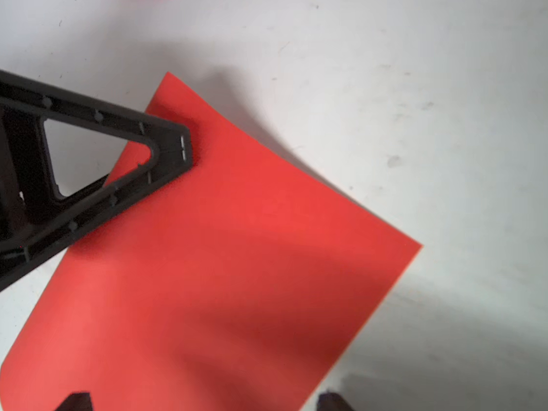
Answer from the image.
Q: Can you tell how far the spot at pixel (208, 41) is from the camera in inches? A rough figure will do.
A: 6 inches.
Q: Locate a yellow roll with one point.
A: I can't answer that: there isn't a yellow roll in the photo.
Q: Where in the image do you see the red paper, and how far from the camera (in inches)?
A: (213, 287), 5 inches
